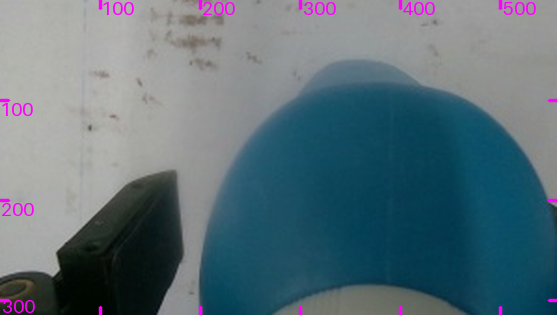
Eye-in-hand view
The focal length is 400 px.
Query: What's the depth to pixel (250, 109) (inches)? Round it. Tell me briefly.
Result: Its depth is about 9 inches.
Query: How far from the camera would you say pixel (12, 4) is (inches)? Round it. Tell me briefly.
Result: About 9 inches from the camera.
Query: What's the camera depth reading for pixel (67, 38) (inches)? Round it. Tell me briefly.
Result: Approximately 9 inches.
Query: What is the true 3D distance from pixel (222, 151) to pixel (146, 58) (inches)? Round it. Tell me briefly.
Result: roughly 3 inches
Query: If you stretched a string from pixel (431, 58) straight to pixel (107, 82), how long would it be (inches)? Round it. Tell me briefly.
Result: Estimated: 7 inches.
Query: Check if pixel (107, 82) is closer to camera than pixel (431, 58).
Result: no
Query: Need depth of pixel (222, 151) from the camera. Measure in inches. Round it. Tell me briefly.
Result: Its depth is about 9 inches.
